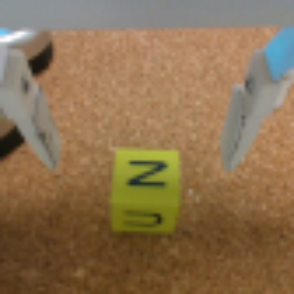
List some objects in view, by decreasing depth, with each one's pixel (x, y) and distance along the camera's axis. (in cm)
silver and black object: [36, 47]; 26.7 cm
yellow letter cube: [145, 197]; 18.6 cm

